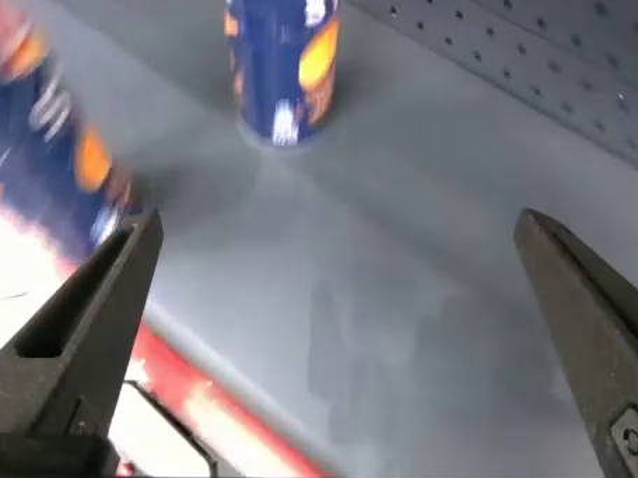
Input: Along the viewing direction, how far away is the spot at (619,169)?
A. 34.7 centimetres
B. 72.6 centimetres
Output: A
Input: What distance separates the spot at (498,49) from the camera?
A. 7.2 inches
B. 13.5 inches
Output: B
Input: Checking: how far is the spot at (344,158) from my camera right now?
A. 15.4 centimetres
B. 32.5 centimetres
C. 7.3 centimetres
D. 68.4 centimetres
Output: B
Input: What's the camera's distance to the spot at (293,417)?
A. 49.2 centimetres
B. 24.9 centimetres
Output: B
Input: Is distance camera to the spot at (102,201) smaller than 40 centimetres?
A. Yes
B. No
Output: A
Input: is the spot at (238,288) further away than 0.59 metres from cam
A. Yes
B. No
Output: B
